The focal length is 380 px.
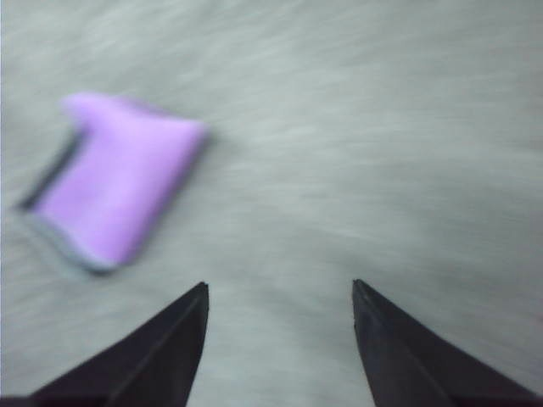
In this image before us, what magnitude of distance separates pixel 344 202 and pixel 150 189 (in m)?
0.146

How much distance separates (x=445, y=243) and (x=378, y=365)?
0.158 metres

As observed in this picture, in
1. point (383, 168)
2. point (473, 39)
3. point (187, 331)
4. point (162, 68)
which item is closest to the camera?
point (187, 331)

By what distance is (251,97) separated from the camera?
0.319 m

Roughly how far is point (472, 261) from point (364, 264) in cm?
6.2

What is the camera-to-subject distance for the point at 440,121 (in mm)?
269

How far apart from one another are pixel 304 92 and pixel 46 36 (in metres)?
0.318

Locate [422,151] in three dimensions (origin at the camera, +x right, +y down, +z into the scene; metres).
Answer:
(0.098, -0.035, 0.263)

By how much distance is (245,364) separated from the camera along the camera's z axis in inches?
9.24

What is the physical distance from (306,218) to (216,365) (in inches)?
4.31

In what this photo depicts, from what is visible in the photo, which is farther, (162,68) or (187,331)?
(162,68)

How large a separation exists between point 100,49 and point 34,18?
0.133 m

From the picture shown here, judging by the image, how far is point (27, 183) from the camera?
0.342 metres

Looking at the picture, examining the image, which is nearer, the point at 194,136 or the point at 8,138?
the point at 194,136

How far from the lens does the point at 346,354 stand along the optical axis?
224mm

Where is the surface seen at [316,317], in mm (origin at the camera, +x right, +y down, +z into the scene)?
(23, 71, 236)

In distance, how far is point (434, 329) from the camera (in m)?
0.218

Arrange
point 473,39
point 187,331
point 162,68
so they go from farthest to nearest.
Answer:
point 162,68 > point 473,39 > point 187,331

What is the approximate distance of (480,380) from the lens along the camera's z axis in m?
0.071

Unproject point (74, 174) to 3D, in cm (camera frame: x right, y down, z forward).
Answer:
(-17.2, -2.4, 32.4)

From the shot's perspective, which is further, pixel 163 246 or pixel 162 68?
pixel 162 68

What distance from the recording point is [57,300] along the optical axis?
285 mm

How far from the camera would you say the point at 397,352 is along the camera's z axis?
0.085 m
